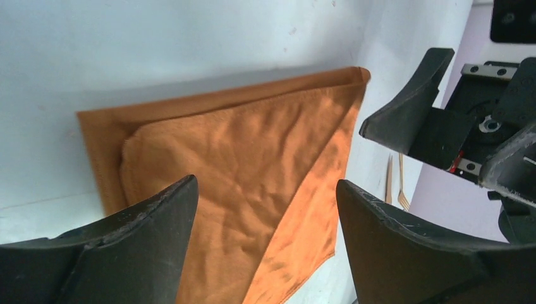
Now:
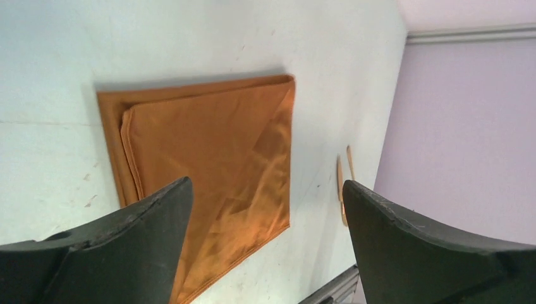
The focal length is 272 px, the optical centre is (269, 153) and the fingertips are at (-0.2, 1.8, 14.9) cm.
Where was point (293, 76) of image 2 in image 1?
[367, 71]
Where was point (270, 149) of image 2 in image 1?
[324, 167]
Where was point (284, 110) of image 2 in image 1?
[349, 117]
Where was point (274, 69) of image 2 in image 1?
[334, 59]
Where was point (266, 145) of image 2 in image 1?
[321, 163]
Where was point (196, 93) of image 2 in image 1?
[239, 101]
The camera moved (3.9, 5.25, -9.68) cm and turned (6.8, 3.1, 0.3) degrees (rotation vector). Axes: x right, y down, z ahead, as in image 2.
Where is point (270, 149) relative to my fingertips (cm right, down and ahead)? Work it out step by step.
Same point in image 1: (324, 167)
Lens distortion: small
With the camera's turn undone = (324, 167) rotated by (-6.8, -3.1, -0.3) degrees = (310, 199)
Shift in y = 199 − 149 = 50 px
Pixels from centre = 199 − 153 = 46 px
Depth = (focal length × move down − pixels from centre × move ahead) / shift = (272 × 5.25 − 46 × (-9.68)) / 50 = (1428 − (-445.28)) / 50 = 1873.28 / 50 = 37.5 cm
Right of the camera = (x − centre x) × depth / focal length = (270 − 269) × 37.5 / 272 = 0.1 cm
Down from the camera = (y − centre y) × depth / focal length = (149 − 153) × 37.5 / 272 = -0.6 cm
From the fingertips = (right, down, depth) − fingertips = (0.1, -0.6, 37.5) − (-0.2, 1.8, 14.9) = (0.3, -2.4, 22.6) cm
Between the fingers? no
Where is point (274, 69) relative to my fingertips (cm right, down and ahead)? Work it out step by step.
Same point in image 1: (334, 59)
Lens distortion: small
With the camera's turn undone = (334, 59) rotated by (-6.8, -3.1, -0.3) degrees = (316, 94)
Shift in x = 316 − 274 = 42 px
Pixels from centre = 316 − 269 = 47 px
Depth = (focal length × move right − pixels from centre × move ahead) / shift = (272 × 3.9 − 47 × (-9.68)) / 42 = (1060.8 − (-454.96)) / 42 = 1515.76 / 42 = 36.1 cm
Right of the camera = (x − centre x) × depth / focal length = (274 − 269) × 36.1 / 272 = 0.7 cm
Down from the camera = (y − centre y) × depth / focal length = (69 − 153) × 36.1 / 272 = -11.1 cm
From the fingertips = (right, down, depth) − fingertips = (0.7, -11.1, 36.1) − (-0.2, 1.8, 14.9) = (0.9, -12.9, 21.2) cm
Between the fingers? no
